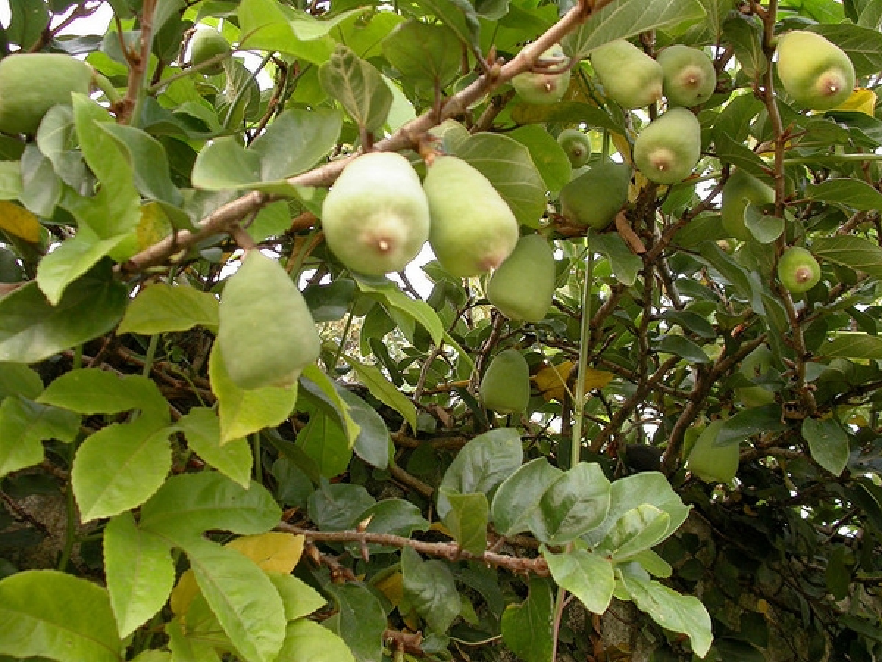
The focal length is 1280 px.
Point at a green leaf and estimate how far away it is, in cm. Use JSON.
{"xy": [208, 508], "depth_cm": 63.6}
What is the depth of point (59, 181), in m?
0.601
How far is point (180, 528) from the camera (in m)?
0.625
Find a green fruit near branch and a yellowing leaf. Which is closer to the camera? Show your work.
Green fruit near branch: at (265, 325), depth: about 51.8 cm
Yellowing leaf: at (560, 377), depth: about 100.5 cm
Comparison: 51.8 < 100.5
Answer: green fruit near branch
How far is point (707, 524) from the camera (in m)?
1.171
